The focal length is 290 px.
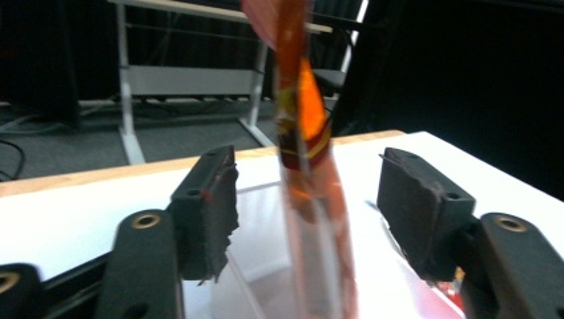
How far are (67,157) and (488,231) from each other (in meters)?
1.656

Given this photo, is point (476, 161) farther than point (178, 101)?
No

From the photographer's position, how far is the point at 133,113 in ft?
6.128

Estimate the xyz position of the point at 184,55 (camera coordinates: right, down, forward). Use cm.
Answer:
(-60.4, -64.8, 177.6)

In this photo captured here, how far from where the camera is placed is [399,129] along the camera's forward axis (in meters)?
1.516

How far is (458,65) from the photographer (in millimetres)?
1242

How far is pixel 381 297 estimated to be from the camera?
0.257 m

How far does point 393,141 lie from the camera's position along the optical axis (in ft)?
1.935

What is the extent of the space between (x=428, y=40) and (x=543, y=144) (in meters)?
0.647

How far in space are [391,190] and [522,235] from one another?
39 millimetres

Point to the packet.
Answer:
(306, 133)

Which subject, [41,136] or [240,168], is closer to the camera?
[240,168]

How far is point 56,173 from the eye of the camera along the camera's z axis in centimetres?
123.8

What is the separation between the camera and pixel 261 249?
0.273 meters

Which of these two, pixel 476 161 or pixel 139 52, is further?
pixel 139 52

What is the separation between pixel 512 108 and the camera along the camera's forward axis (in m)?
1.082

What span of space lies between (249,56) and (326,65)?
904mm

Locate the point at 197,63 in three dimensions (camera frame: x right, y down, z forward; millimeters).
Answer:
(-546, -626, 1859)
